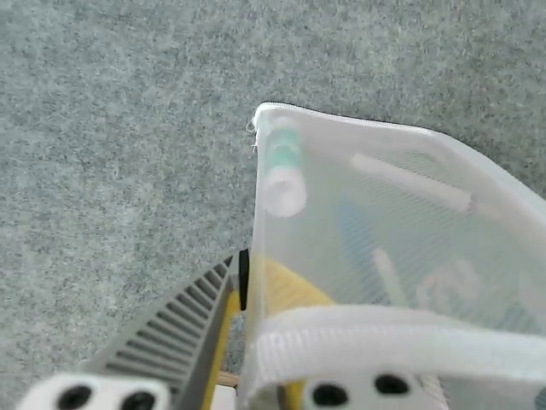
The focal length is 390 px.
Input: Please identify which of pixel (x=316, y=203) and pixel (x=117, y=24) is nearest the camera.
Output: Pixel (x=316, y=203)
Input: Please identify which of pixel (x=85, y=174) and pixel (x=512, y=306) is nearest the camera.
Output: Pixel (x=512, y=306)
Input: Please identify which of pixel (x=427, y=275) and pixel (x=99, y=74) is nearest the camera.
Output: Pixel (x=427, y=275)
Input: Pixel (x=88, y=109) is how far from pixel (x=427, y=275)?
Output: Roughly 211mm
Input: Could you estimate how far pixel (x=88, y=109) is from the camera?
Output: Roughly 232mm
